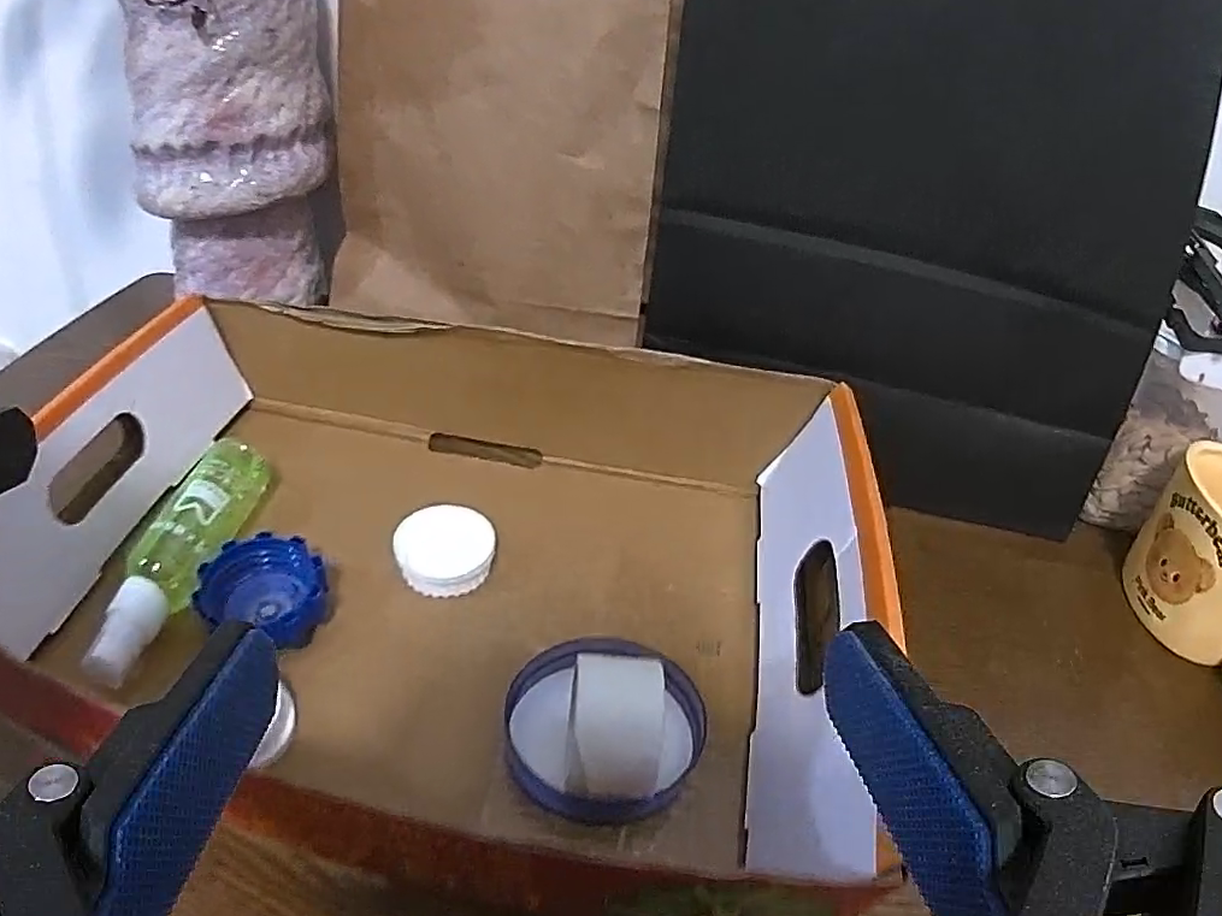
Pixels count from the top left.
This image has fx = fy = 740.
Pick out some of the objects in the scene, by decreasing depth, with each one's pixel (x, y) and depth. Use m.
- green plastic bottle: [222, 491]; 0.290 m
- white bottle cap: [446, 550]; 0.288 m
- blue round lid: [273, 585]; 0.273 m
- blue round lid: [539, 691]; 0.243 m
- white bottle cap: [137, 610]; 0.235 m

